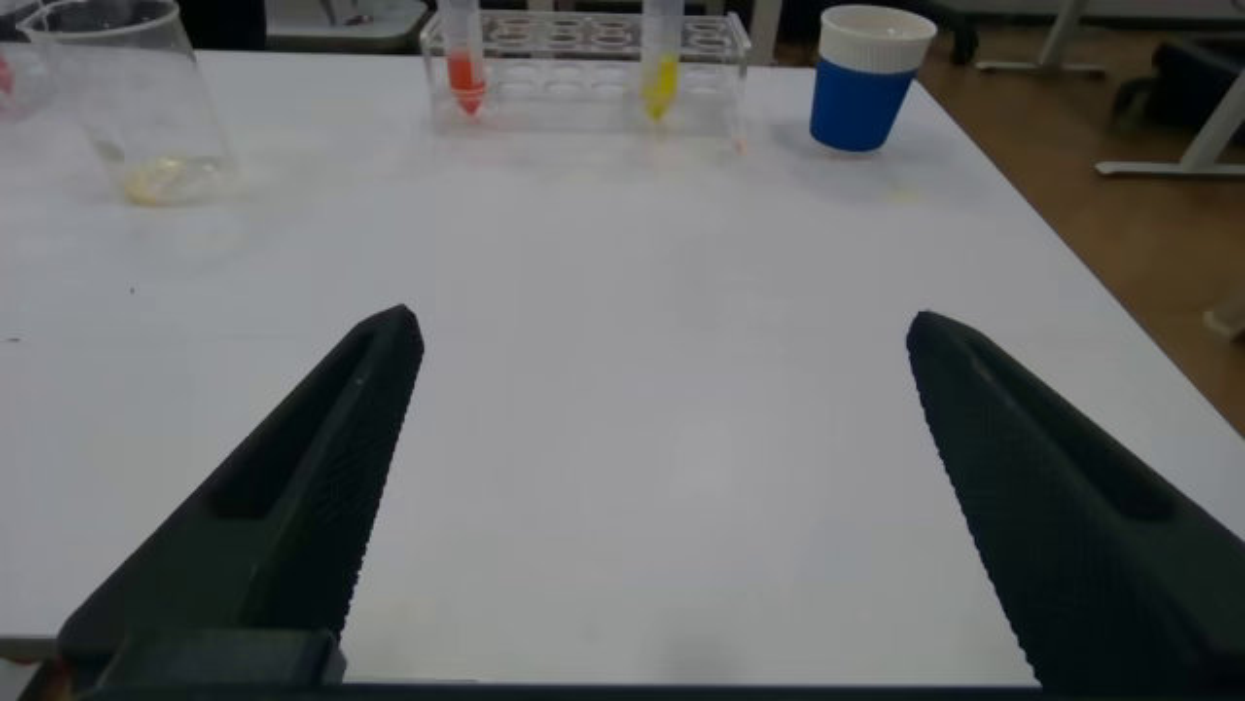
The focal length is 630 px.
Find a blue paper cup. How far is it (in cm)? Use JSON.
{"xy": [876, 37], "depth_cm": 41.8}
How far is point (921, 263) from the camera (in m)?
0.40
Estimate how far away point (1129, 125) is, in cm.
232.0
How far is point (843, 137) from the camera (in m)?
0.48
